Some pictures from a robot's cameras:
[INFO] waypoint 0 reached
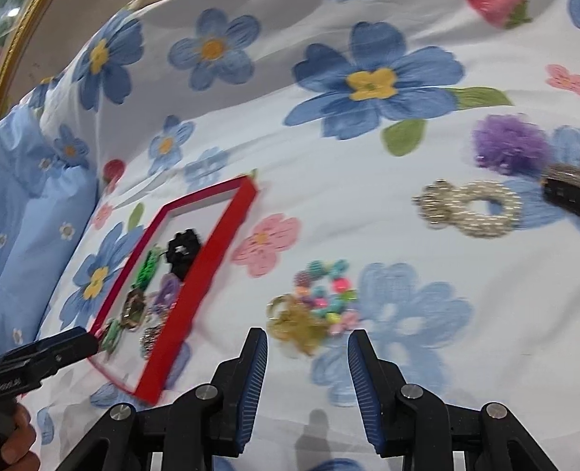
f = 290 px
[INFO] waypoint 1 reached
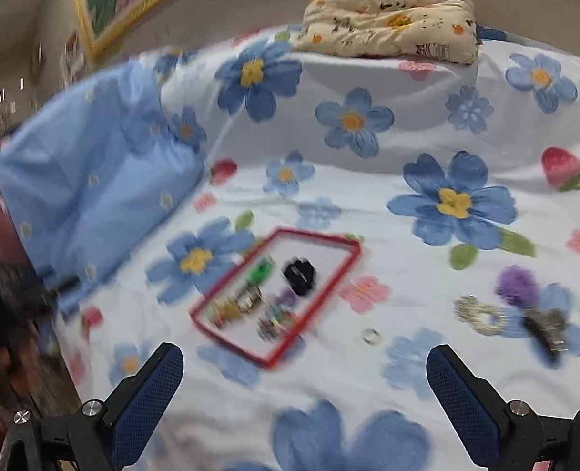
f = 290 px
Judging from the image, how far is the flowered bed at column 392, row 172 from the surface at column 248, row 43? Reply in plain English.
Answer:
Between the flowered bed at column 392, row 172 and the surface at column 248, row 43, the distance is 56 centimetres.
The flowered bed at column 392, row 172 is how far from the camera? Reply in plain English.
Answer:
The flowered bed at column 392, row 172 has a depth from the camera of 65 centimetres.
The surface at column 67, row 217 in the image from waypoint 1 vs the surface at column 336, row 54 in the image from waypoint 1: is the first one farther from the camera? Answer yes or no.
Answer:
yes
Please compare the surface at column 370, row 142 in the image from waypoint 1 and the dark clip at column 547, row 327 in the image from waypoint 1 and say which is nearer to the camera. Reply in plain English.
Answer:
Looking at the surface at column 370, row 142 in the image from waypoint 1 and the dark clip at column 547, row 327 in the image from waypoint 1, what sits nearer the lens is the dark clip at column 547, row 327 in the image from waypoint 1.
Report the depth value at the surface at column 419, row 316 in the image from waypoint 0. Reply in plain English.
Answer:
The surface at column 419, row 316 in the image from waypoint 0 sits 17 centimetres from the camera.
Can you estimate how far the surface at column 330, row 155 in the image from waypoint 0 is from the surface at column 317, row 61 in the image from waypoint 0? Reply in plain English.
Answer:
A string stretched from the surface at column 317, row 61 in the image from waypoint 0 to the surface at column 330, row 155 in the image from waypoint 0 would measure 22 centimetres.
